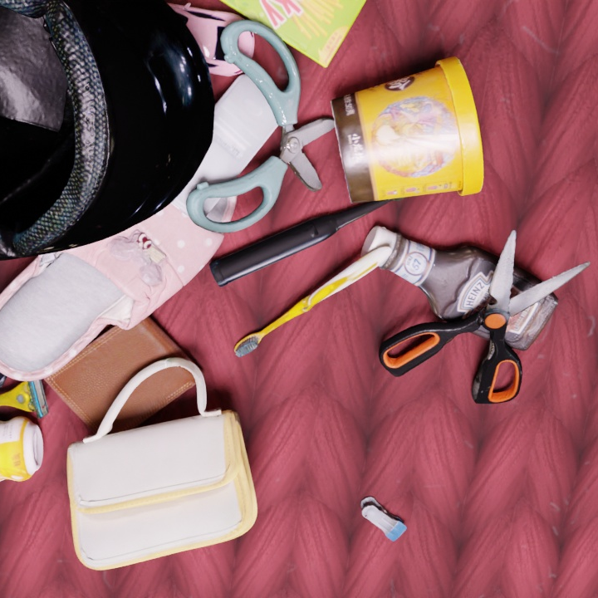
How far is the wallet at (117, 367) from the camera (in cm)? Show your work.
Opposite edges: (78, 417), (173, 339)
Actual span parallel to the image plane ≈ 12.1 cm
Span in the image = sqrt((173 - 78)^2 + (417 - 339)^2) = 123 px
Focal length ≈ 760 px
Depth = focal length * actual span / span in the image = 760 * 12.1 / 123 = 74.8 cm
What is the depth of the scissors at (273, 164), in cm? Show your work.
Opposite edges: (263, 24), (217, 233)
Actual span parallel to the image plane ≈ 18.6 cm
Span in the image = sqrt((263 - 217)^2 + (233 - 24)^2) = 214 px
Depth = focal length * actual span / span in the image = 760 * 18.6 / 214 = 66.1 cm
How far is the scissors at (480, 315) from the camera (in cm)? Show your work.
Opposite edges: (380, 360), (588, 263)
Actual span parallel to the image plane ≈ 22.2 cm
Span in the image = sqrt((588 - 380)^2 + (360 - 263)^2) = 230 px
Depth = focal length * actual span / span in the image = 760 * 22.2 / 230 = 73.4 cm
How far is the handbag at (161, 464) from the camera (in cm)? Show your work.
Opposite edges: (148, 365), (193, 549)
Actual span parallel to the image plane ≈ 17.5 cm
Span in the image = sqrt((193 - 148)^2 + (549 - 365)^2) = 189 px
Depth = focal length * actual span / span in the image = 760 * 17.5 / 189 = 70.4 cm
